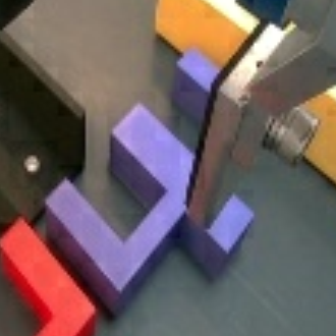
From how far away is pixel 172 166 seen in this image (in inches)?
12.99

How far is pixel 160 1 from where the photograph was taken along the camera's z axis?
0.406 metres

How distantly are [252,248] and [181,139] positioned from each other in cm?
8.3

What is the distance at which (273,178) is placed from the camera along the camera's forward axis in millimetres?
378

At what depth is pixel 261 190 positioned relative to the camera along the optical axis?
371 mm

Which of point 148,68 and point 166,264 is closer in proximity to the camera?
point 166,264

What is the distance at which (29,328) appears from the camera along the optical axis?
0.292m

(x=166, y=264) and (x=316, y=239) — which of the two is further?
(x=316, y=239)

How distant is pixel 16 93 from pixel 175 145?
0.410 ft

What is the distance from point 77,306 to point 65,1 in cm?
24.2

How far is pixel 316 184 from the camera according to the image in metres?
0.381

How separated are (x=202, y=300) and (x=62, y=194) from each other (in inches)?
4.20

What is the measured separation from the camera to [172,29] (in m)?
0.412

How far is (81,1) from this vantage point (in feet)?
1.432

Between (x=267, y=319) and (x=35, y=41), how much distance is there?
25.1 centimetres

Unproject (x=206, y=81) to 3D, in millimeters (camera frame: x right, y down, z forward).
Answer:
(27, -49, 371)

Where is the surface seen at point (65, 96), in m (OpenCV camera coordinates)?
(-0.069, -0.037, 0.318)

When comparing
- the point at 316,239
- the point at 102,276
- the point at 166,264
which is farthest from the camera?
the point at 316,239

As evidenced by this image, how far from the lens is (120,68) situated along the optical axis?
40.6cm

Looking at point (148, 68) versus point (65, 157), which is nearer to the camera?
point (65, 157)

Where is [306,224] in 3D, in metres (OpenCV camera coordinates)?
(0.097, 0.031, 0.364)

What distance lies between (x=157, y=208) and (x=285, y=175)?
11.7 centimetres

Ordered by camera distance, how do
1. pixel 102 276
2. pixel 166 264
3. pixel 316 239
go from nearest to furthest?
1. pixel 102 276
2. pixel 166 264
3. pixel 316 239
